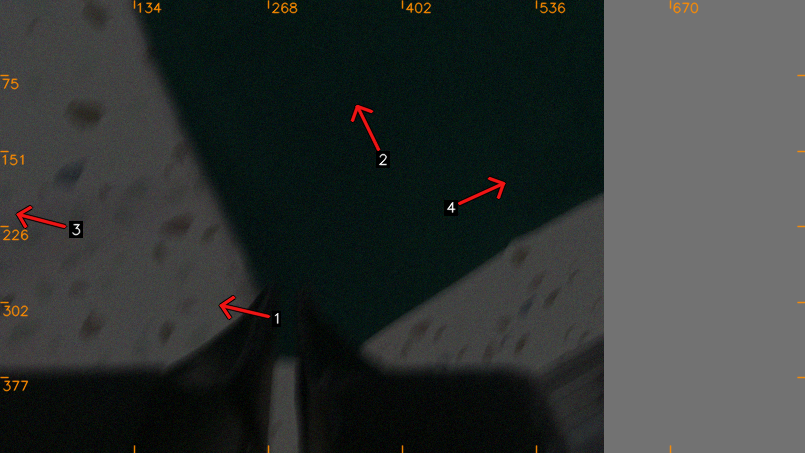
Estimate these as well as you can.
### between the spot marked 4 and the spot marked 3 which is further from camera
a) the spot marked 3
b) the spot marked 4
b

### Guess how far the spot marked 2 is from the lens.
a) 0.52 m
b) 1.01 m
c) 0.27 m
c

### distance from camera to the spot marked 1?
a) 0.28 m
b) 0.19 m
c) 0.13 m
a

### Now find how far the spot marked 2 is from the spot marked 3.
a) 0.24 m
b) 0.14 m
a

